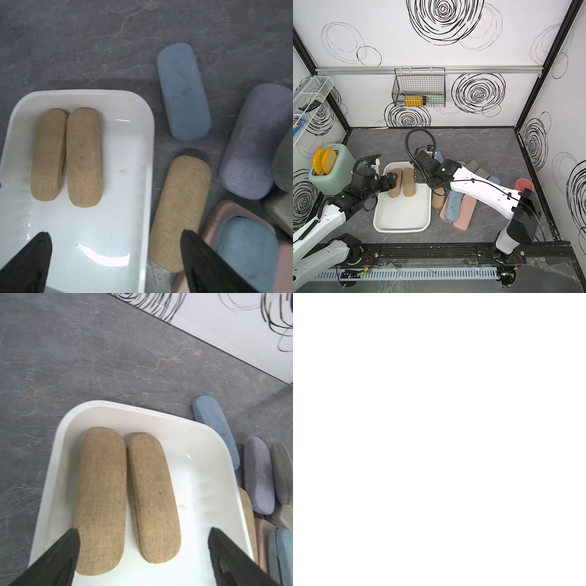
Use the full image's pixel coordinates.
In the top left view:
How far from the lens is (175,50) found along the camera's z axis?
29.2 cm

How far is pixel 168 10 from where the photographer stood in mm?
345

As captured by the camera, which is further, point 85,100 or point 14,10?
point 14,10

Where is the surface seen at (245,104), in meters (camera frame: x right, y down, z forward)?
(0.144, -0.059, 0.279)

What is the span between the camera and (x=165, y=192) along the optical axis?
263 millimetres

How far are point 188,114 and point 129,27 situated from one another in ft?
0.739

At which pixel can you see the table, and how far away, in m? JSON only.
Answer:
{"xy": [64, 37], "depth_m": 0.355}

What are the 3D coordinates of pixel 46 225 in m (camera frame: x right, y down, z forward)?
(-0.194, 0.143, 0.287)

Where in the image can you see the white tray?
(81, 93)

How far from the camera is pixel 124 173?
29.5 centimetres

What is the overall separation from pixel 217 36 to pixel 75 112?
290 millimetres

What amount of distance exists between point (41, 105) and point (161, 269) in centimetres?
34.0

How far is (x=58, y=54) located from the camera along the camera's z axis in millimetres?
349

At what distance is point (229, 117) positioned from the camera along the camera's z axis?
304 mm

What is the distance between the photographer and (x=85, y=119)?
0.907 feet

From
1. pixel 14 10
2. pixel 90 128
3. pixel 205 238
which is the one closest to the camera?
pixel 205 238

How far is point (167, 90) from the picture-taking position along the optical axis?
0.929 feet

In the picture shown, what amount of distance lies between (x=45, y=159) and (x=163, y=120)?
8.87 inches

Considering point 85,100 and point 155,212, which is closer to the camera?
point 85,100
